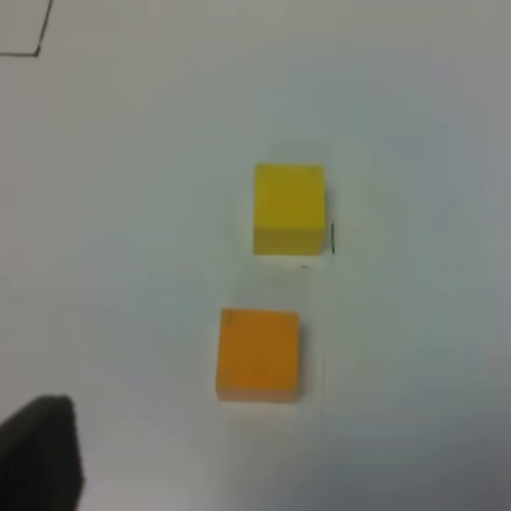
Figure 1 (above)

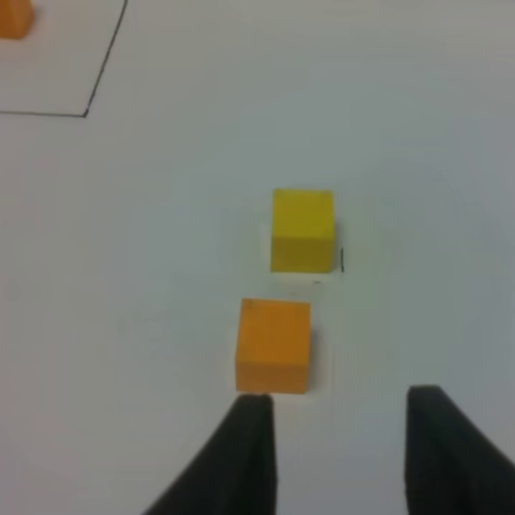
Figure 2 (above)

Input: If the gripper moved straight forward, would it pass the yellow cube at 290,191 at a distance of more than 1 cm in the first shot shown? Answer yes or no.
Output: yes
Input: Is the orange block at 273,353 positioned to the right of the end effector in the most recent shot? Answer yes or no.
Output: no
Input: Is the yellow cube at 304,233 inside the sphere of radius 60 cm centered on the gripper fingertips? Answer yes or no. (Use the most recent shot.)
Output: yes
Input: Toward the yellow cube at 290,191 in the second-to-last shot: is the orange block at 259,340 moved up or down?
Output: up
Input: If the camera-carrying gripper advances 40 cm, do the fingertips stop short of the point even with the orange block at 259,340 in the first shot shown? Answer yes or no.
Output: no
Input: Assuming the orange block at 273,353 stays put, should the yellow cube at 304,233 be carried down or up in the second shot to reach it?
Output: down
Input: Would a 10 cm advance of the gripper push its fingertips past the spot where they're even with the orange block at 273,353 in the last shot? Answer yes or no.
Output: no
